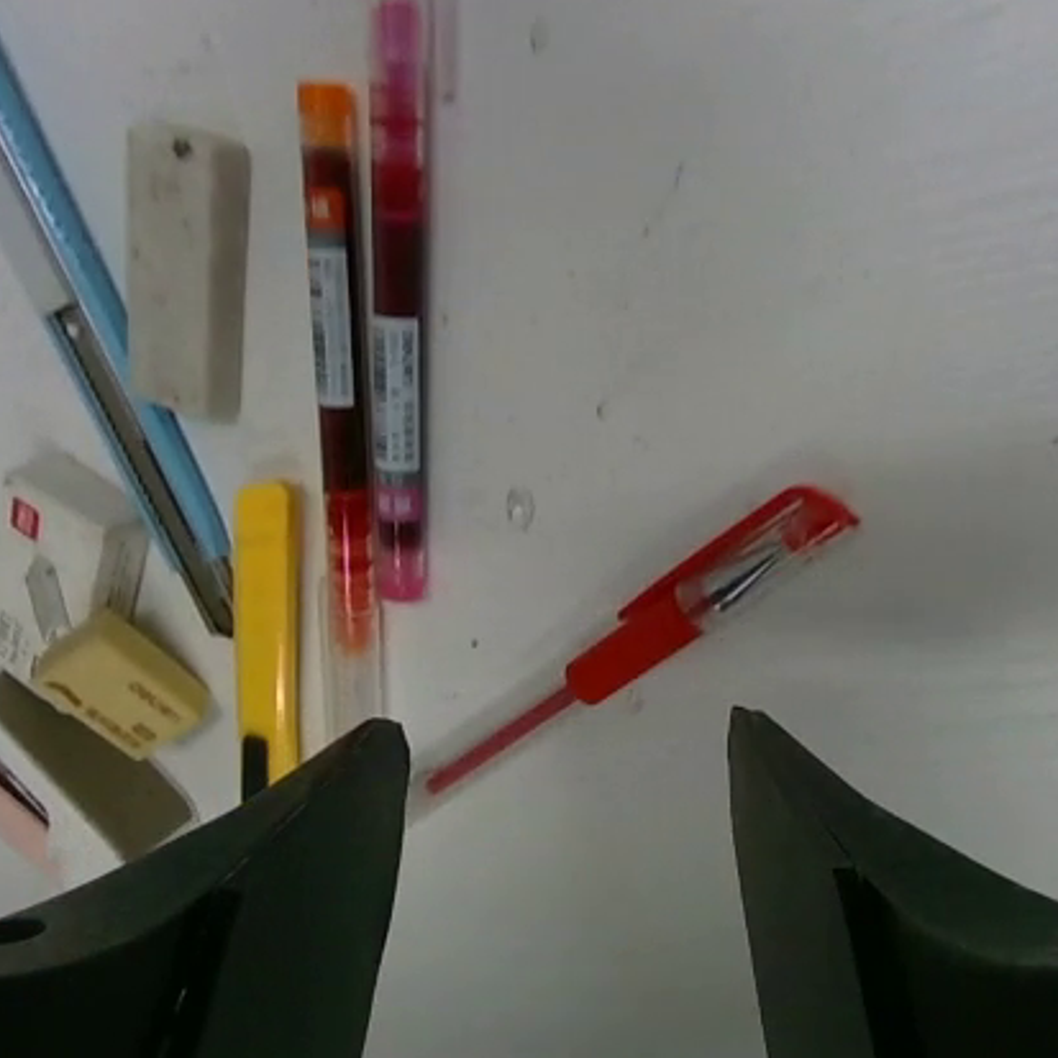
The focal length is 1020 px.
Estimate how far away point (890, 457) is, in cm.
17.5
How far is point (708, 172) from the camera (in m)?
0.169
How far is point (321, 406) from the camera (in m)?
0.201
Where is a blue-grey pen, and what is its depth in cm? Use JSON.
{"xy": [60, 306], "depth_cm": 21.4}
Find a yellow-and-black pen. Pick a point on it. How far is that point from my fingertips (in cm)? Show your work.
Where the fingertips would meet: at (566, 735), depth ≈ 14.9 cm
Yellow-and-black pen: at (265, 626), depth ≈ 22.8 cm
Forward = object depth - fingertip depth = 22.8 - 14.9 = 7.9 cm
Right of the fingertips ≈ -7.1 cm
Down from the fingertips ≈ -1.4 cm
Distance = √(forward² + right² + down²) = √(7.9² + (-7.1)² + (-1.4)²) = 10.7 cm
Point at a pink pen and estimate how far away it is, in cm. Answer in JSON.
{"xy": [398, 341], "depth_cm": 19.1}
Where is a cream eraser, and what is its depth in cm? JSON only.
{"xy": [119, 680], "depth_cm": 23.3}
